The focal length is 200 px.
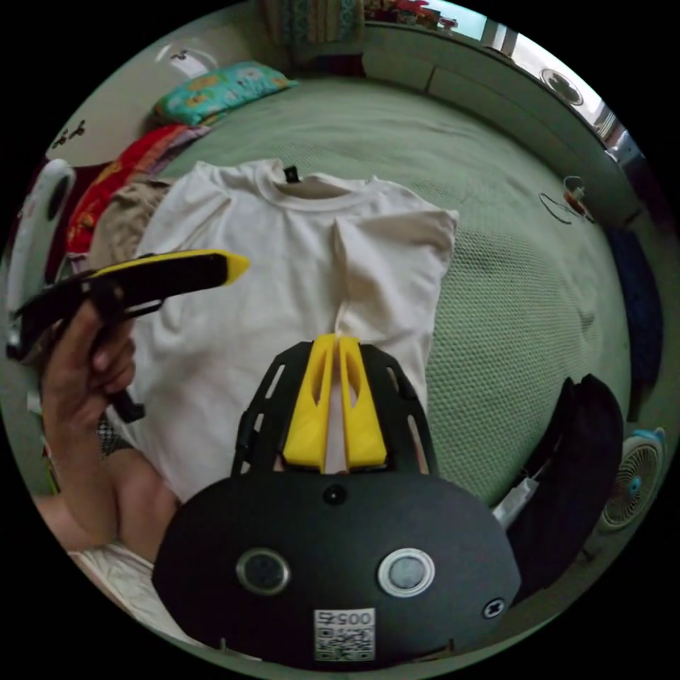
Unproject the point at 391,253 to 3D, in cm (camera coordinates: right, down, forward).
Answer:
(6.0, -11.1, 22.1)

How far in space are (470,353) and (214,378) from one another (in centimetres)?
30.9

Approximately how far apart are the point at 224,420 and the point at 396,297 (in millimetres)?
245

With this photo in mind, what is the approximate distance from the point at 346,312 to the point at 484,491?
294mm

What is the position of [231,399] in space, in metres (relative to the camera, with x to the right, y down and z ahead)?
(-0.129, 0.062, 0.204)

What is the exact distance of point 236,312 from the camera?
0.713 ft

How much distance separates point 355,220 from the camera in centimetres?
22.6

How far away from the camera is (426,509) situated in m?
0.040

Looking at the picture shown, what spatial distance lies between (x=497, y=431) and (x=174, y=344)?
43.8 centimetres

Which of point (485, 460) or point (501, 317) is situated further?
point (501, 317)

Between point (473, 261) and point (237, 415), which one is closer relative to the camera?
point (237, 415)

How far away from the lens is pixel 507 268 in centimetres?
22.8

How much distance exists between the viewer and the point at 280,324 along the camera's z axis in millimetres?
215

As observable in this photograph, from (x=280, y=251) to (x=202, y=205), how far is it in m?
0.193

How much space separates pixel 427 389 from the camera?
7.95 inches

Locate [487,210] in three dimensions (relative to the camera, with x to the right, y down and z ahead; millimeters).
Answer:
(264, -244, 250)

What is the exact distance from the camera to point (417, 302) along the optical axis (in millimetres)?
211

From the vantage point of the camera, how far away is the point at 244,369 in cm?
20.8

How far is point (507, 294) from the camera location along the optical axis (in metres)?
0.221

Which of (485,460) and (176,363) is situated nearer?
(485,460)

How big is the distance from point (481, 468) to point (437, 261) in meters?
0.263
